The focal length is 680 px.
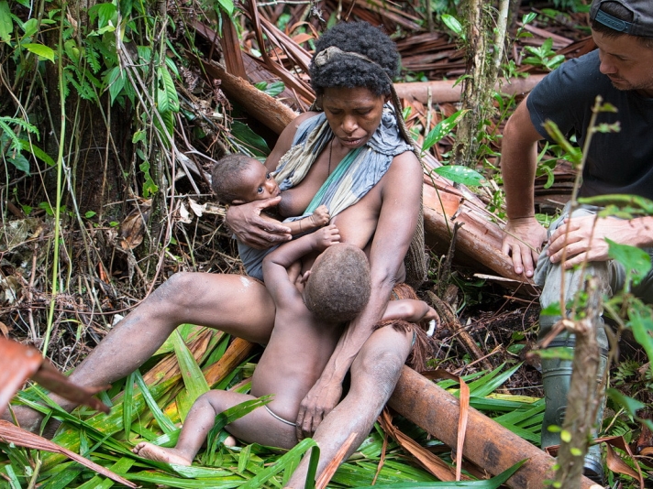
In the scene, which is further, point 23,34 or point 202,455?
point 23,34

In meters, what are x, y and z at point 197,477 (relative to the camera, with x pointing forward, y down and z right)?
(2.44, 0.84, -0.46)

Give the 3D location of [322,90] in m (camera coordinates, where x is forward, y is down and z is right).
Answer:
(2.88, -0.66, -0.02)

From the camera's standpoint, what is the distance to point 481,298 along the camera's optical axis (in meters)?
3.74

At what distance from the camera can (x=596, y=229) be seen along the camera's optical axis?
96.2 inches

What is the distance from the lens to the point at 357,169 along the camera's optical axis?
2.96 metres

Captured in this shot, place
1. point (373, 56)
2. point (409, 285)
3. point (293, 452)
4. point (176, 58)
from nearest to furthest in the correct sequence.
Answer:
point (293, 452), point (373, 56), point (409, 285), point (176, 58)

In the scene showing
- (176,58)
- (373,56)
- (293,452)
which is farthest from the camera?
(176,58)

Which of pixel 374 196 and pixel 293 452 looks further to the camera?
pixel 374 196

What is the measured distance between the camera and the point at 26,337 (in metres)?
3.32

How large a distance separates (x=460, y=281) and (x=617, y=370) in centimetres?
93

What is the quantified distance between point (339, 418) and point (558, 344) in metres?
0.89

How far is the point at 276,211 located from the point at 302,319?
62cm

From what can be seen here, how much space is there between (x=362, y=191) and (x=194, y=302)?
2.80ft

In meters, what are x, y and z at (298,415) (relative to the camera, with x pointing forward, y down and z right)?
(2.60, 0.66, -0.11)

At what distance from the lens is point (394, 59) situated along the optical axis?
2816 mm

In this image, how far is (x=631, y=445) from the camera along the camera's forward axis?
2643 millimetres

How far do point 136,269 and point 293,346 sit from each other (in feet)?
4.20

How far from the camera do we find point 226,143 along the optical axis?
3925 millimetres

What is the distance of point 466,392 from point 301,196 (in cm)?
117

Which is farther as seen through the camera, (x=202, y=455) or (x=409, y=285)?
(x=409, y=285)

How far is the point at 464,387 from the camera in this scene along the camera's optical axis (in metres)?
2.58

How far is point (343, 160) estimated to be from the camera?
3.03 meters
